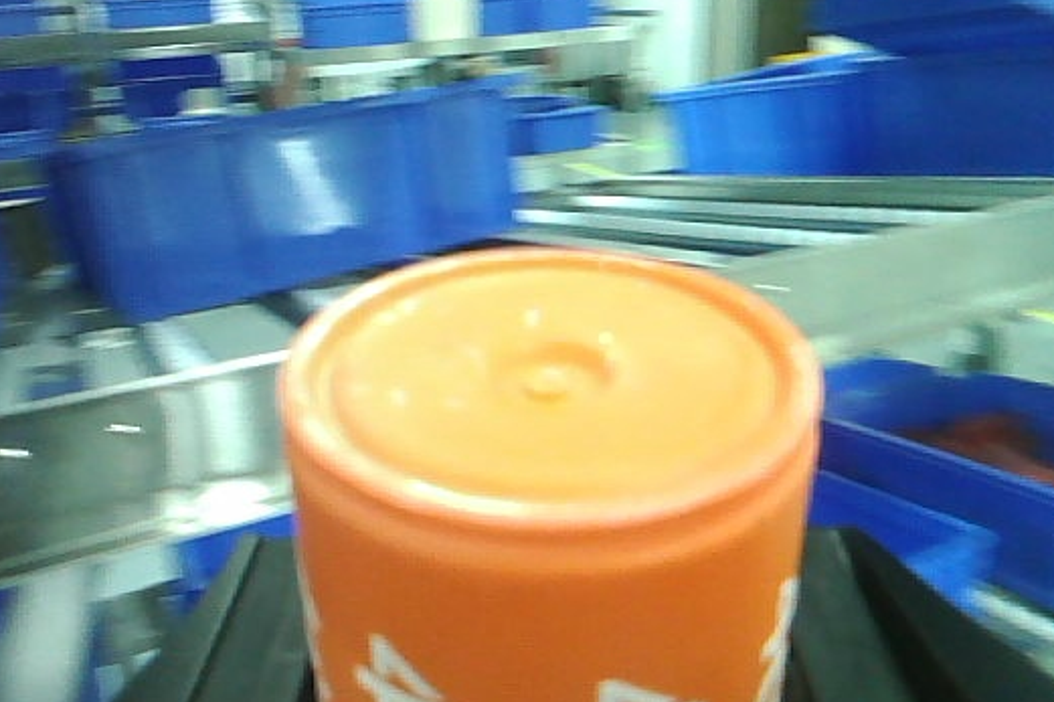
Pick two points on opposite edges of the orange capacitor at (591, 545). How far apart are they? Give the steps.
Physical span ≈ 4.2 cm
Edge pixels: (300, 545), (802, 545)
Apparent span = 802 - 300 = 502 px
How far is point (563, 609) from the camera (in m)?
0.072
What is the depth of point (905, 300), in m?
0.856
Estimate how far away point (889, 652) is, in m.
0.097
